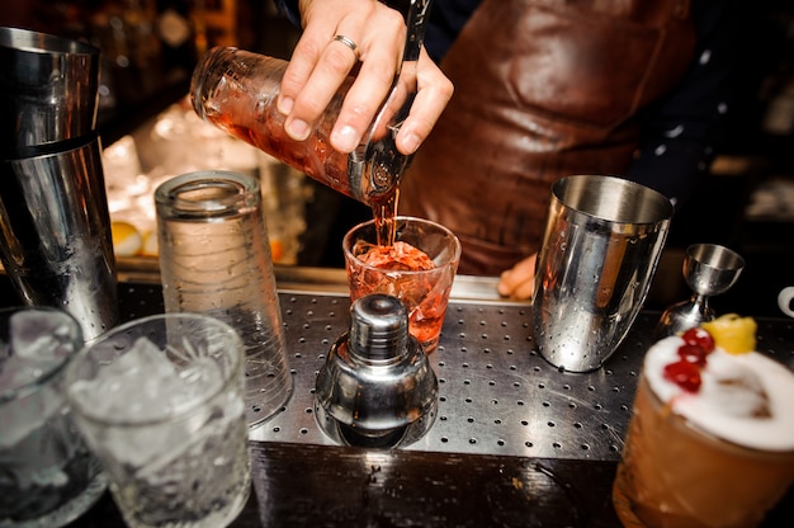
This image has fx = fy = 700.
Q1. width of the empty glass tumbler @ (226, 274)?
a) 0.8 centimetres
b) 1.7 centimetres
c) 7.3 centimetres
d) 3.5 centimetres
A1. c)

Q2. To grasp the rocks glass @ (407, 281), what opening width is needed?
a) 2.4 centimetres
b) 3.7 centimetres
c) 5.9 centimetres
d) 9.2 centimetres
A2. d)

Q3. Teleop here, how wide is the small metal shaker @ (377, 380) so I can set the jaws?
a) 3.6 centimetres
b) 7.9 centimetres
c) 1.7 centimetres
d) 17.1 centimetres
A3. b)

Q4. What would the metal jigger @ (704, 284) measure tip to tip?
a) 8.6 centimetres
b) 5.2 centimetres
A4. a)

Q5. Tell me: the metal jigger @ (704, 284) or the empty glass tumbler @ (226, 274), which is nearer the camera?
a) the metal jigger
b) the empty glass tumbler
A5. b)

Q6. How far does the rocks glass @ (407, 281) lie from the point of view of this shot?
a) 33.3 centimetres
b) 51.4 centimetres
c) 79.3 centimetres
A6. b)

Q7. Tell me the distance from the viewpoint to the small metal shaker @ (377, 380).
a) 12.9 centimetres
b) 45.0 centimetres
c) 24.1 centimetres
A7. b)

